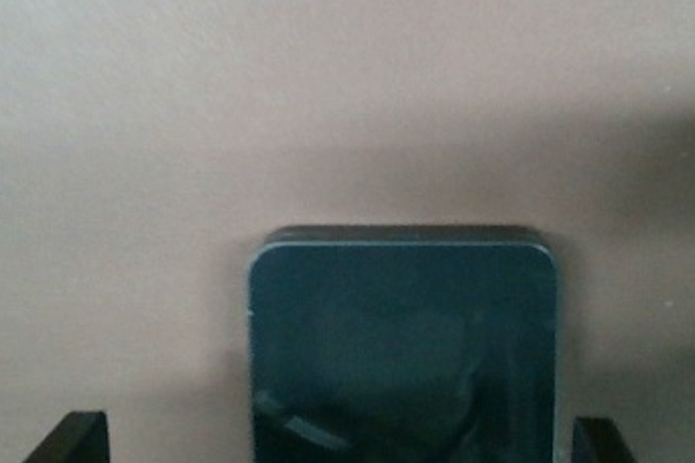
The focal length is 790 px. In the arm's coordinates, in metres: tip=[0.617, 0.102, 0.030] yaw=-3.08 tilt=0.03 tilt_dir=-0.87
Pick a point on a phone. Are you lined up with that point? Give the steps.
Phone: at (401, 394)
Spot straight below the gripper: (354, 390)
Error right in the image: about 0.011 m
Error up in the image: about -0.002 m
Image right, in the arm's axes = (cos(yaw), sin(yaw)) = (cos(-3.08), sin(-3.08)) = (-0.998, -0.062)
Image up, in the arm's axes = (-sin(yaw), cos(yaw)) = (0.062, -0.998)
Move = error right * image right + error up * image up = 0.011 * (-0.998, -0.062) + (-0.002) * (0.062, -0.998) = (-0.011, 0.001) m
New position = tip + move = (0.617, 0.102) + (-0.011, 0.001) = (0.606, 0.103) m
Length of the move = sqrt((-0.011)^2 + 0.001^2) = 0.011 m
Lined up (within 0.02 m)? 0.011 < 0.02, so yes
